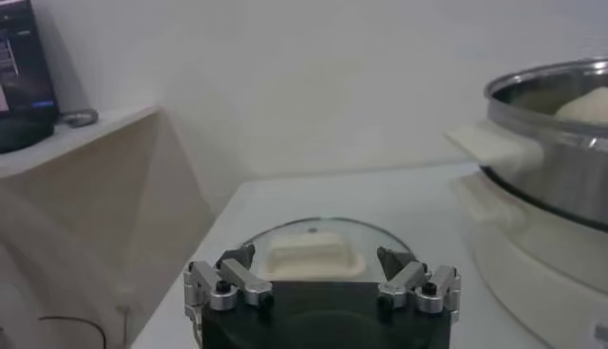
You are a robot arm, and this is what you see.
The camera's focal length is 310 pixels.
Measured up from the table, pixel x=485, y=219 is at 5.1 inches.
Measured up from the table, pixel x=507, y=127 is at 7.9 inches.
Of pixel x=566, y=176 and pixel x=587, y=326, pixel x=587, y=326 is lower.
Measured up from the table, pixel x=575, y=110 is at 6.8 inches.
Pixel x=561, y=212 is 5.9 inches above the table.
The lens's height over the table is 12.0 inches.
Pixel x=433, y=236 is 0.0 inches above the table.
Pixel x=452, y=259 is 0.0 inches above the table.
